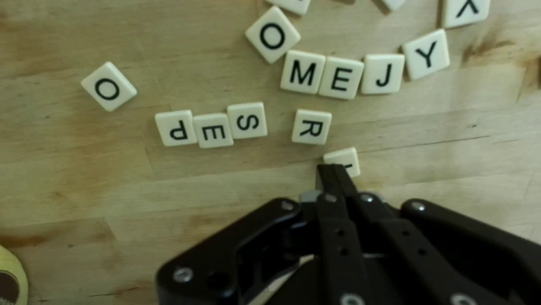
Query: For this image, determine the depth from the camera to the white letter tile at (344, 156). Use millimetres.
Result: 175 mm
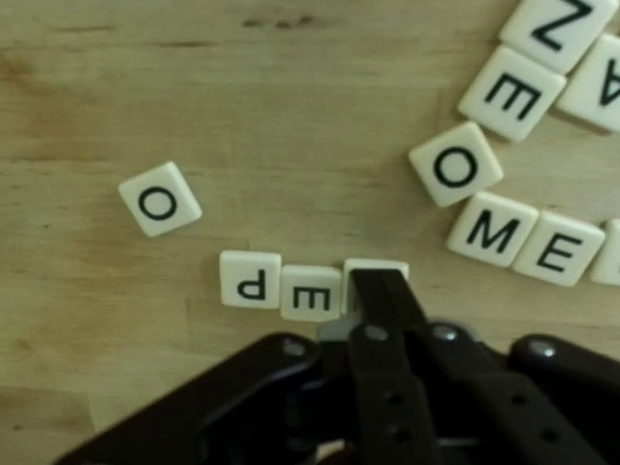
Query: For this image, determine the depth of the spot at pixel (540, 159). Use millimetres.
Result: 160 mm
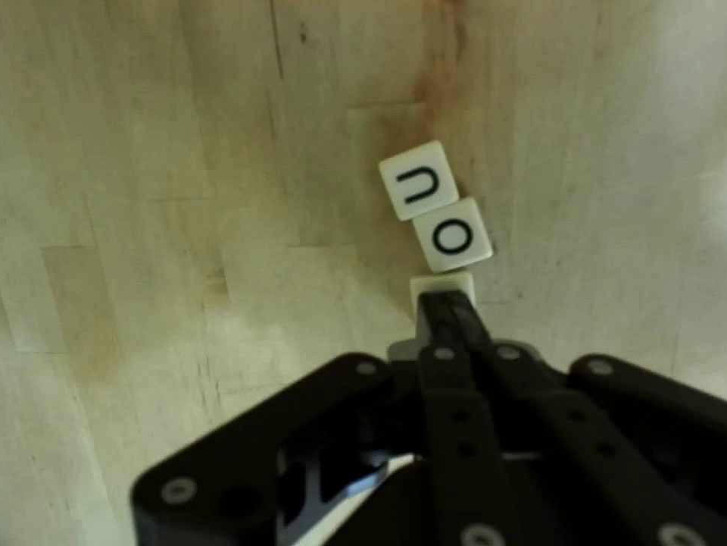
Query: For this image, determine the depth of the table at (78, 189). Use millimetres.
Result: 185 mm
